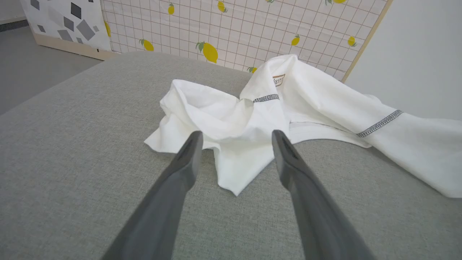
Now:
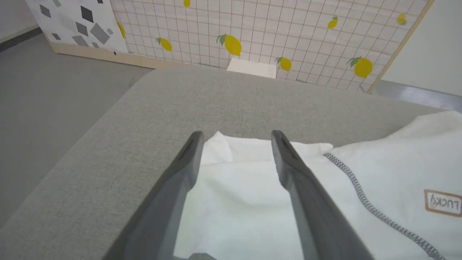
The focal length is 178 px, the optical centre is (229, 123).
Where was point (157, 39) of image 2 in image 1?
[140, 41]
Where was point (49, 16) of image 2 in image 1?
[37, 8]
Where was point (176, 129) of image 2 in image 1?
[135, 85]
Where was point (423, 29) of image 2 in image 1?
[373, 54]
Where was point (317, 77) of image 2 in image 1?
hidden
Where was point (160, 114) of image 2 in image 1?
[124, 75]
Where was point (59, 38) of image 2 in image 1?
[44, 30]
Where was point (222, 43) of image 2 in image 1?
[200, 50]
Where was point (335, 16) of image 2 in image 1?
[297, 35]
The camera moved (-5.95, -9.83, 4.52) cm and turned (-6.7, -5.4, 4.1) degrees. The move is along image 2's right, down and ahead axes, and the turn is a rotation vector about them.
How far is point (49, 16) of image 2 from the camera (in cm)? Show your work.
Same point in image 1: (37, 8)
Lens distortion: too large to triangulate
Estimated depth ≈ 88.9 cm
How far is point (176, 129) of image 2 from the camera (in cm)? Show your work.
Same point in image 1: (135, 85)
Lens distortion: small
With the camera's turn undone = (135, 85) rotated by (6.7, 5.4, -4.1) degrees = (150, 71)
Disparity in y = 71 - 129 = -58 px
Pixels from centre = 71 - 123 = -52 px
Depth = (focal length × move down - pixels from centre × move ahead) / disparity = (178 × (-9.83) - (-52) × 4.52) / (-58) = (-1749.74 - (-235.04)) / (-58) = -1514.7 / (-58) = 26.1 cm
